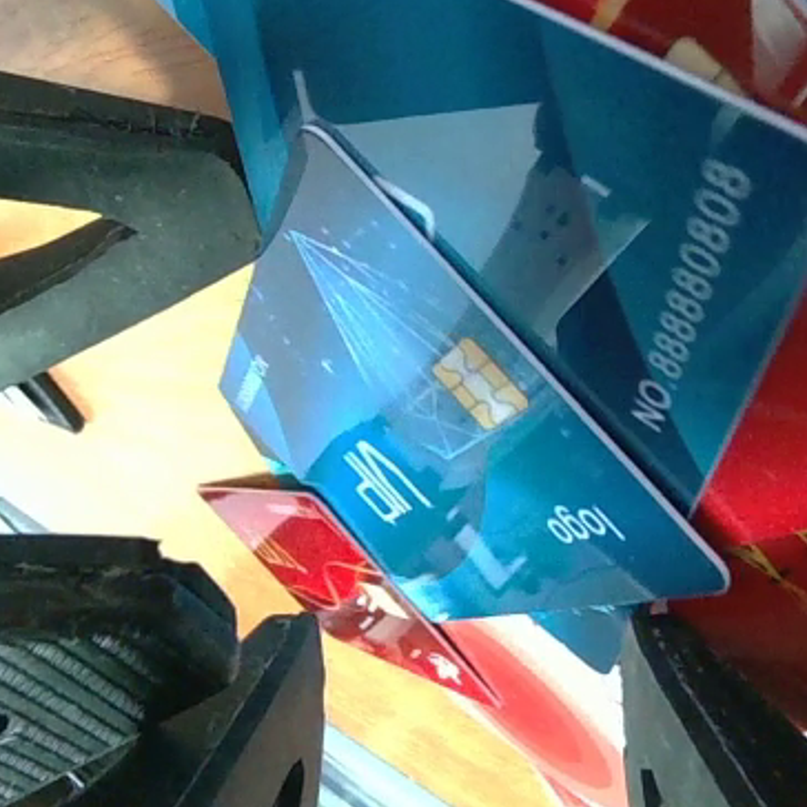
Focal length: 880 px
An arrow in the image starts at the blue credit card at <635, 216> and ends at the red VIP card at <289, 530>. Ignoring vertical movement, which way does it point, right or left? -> left
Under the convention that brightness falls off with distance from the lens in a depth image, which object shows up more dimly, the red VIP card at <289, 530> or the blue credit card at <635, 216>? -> the red VIP card
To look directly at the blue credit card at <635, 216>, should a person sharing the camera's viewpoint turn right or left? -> right
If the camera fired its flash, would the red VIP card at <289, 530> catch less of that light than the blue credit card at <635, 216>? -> yes
